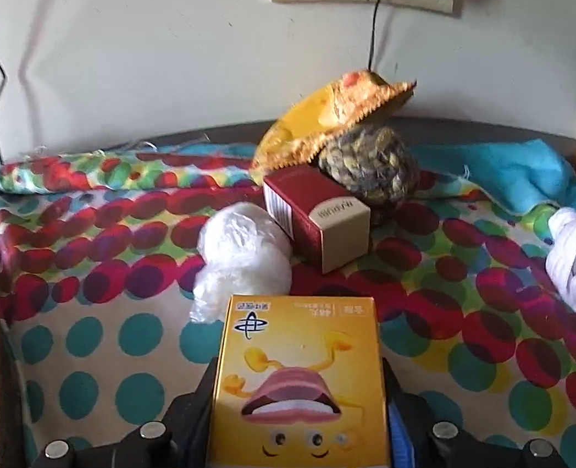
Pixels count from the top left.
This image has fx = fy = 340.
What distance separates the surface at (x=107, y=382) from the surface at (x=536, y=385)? 19.8 cm
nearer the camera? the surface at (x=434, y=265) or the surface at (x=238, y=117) the surface at (x=434, y=265)
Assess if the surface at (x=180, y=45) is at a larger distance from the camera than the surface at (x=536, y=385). yes
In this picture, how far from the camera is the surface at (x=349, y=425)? 8.0 cm
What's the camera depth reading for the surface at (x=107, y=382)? 12.8 cm
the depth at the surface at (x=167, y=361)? 13.6 cm
